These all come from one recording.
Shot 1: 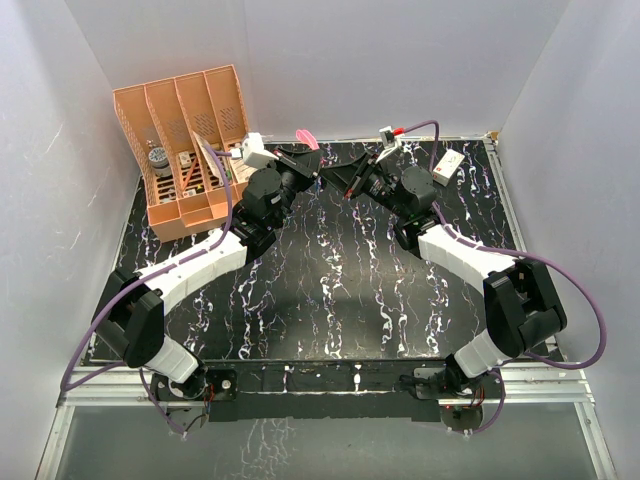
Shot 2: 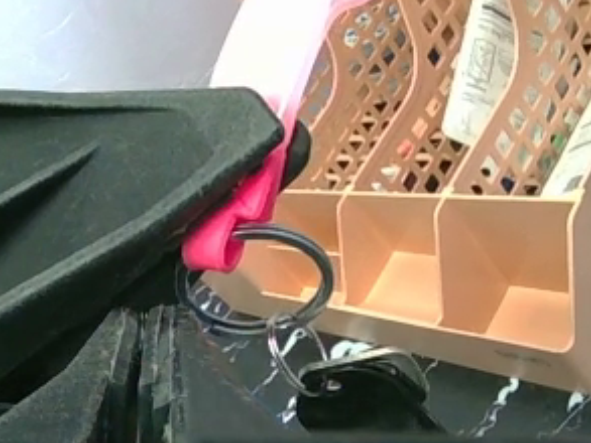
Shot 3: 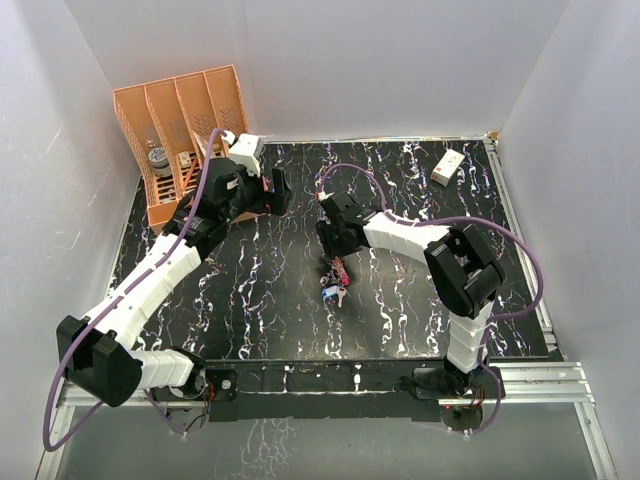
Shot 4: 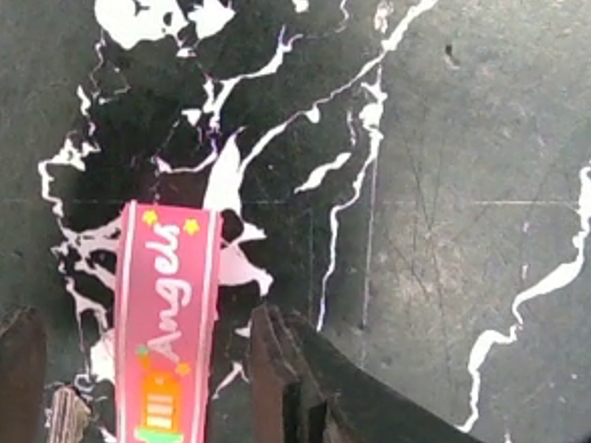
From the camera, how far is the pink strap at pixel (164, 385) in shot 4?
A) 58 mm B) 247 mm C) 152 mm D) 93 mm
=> C
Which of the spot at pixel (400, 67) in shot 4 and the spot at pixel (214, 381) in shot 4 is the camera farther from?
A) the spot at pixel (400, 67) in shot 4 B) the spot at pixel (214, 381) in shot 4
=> B
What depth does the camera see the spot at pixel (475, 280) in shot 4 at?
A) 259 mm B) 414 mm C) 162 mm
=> C
